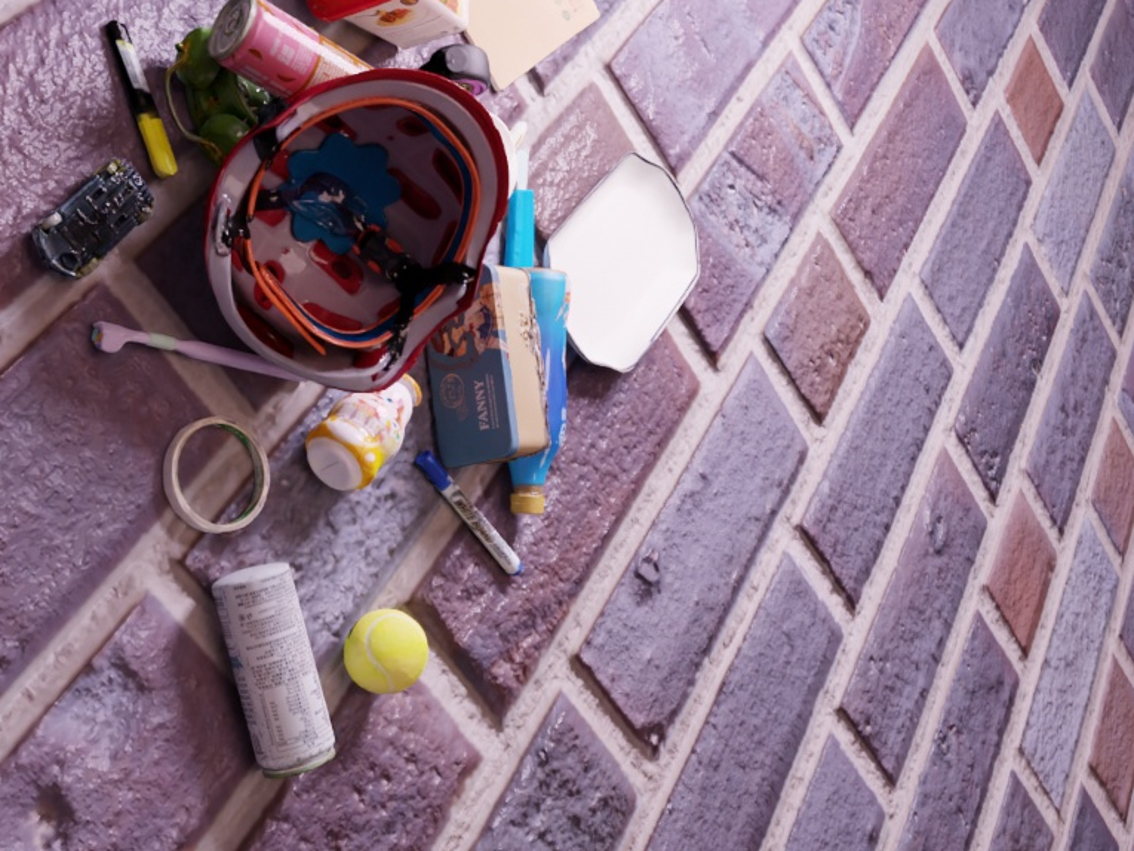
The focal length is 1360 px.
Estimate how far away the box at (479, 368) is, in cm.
117.4
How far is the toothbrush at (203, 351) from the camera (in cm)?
101.9
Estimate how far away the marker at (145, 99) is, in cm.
101.8
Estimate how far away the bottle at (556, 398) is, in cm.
122.0
